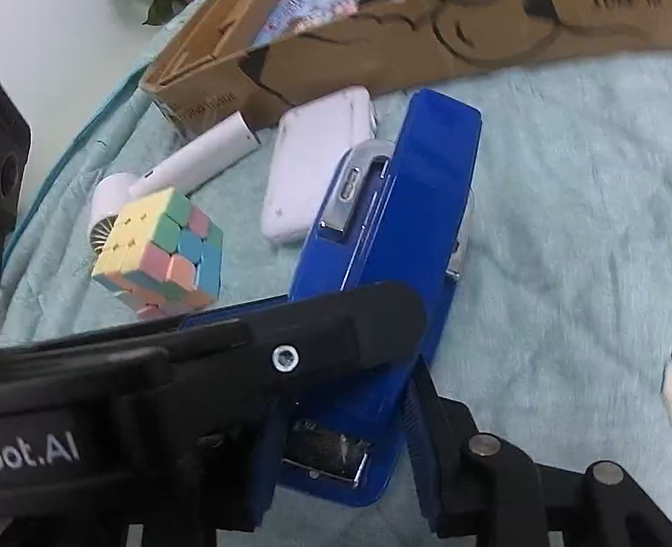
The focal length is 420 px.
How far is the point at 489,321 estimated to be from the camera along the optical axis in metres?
0.159

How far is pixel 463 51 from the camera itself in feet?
0.727

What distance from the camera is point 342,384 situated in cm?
11.1

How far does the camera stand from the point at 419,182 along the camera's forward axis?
5.04 inches

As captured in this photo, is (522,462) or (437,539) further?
(437,539)

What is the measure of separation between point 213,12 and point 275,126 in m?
0.217

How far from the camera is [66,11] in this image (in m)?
0.673

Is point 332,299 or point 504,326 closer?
point 332,299

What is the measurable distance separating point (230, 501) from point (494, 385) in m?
0.108

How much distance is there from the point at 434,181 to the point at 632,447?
0.114 meters

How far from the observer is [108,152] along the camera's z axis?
1.520ft

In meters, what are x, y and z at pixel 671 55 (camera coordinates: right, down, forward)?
(0.202, -0.128, 0.167)

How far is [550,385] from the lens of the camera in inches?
5.31

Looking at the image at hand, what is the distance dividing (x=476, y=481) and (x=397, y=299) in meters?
0.047

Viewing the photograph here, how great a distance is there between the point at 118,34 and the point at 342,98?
0.905m

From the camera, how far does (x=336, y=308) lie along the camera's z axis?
9.3 cm

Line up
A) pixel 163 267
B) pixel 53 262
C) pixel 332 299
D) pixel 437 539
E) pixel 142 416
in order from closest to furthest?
1. pixel 142 416
2. pixel 332 299
3. pixel 437 539
4. pixel 163 267
5. pixel 53 262

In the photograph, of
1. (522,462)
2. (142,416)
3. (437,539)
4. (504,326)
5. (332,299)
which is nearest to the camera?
(142,416)

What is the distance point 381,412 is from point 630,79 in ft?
0.722

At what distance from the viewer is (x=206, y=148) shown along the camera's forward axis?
30.0cm

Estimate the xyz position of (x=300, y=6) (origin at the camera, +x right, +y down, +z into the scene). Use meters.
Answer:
(-0.034, -0.248, 0.337)

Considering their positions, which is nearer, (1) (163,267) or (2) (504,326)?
(2) (504,326)

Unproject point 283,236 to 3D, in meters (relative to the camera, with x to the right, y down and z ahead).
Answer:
(-0.028, -0.019, 0.222)
